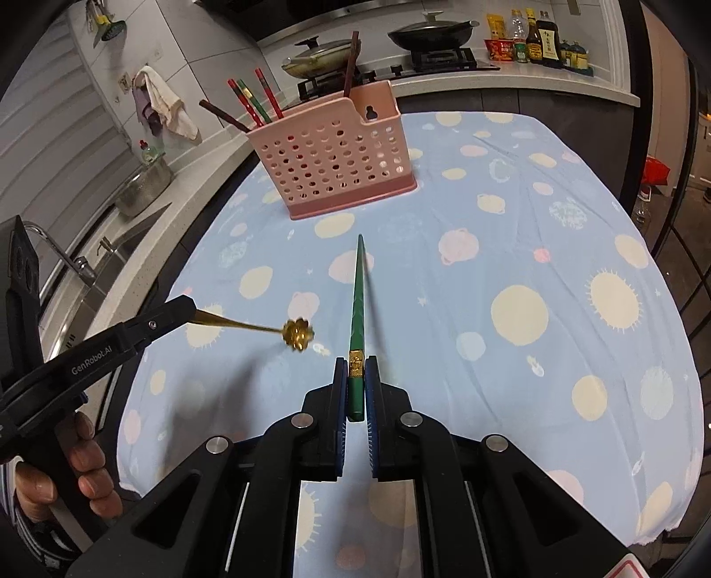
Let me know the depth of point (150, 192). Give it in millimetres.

about 673 mm

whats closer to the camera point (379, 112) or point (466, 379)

point (466, 379)

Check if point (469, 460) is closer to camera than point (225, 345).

yes

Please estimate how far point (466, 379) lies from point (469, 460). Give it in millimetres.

about 130 mm

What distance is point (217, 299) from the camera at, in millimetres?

about 325 mm

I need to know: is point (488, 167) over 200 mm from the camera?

yes

